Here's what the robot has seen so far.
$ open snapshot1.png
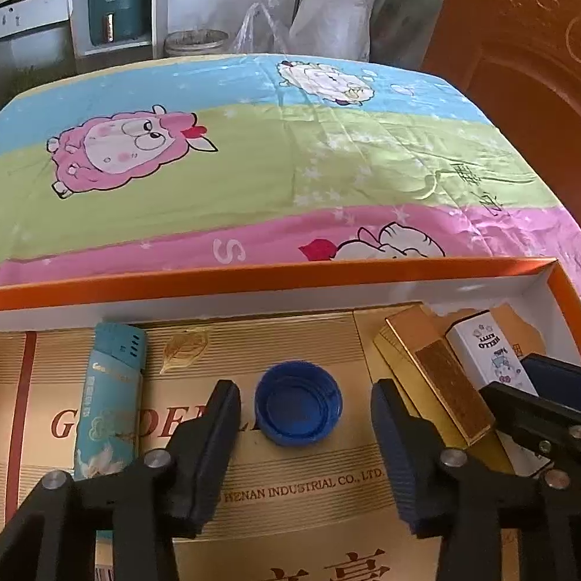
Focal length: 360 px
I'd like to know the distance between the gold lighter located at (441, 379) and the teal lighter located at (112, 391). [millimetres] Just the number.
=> 119
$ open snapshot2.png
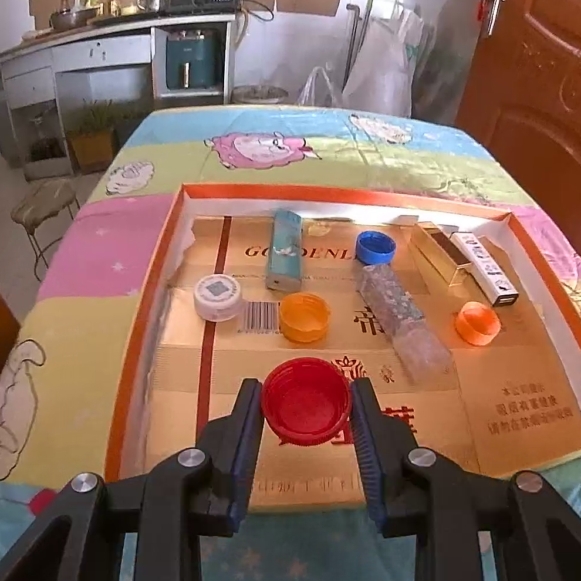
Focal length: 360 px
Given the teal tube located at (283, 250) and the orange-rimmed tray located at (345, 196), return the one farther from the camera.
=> orange-rimmed tray
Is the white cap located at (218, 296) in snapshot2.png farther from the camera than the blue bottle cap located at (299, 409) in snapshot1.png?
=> yes
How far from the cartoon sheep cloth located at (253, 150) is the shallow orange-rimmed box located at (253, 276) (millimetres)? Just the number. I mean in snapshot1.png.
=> 126
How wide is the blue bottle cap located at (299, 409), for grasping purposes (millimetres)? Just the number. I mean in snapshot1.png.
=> 31
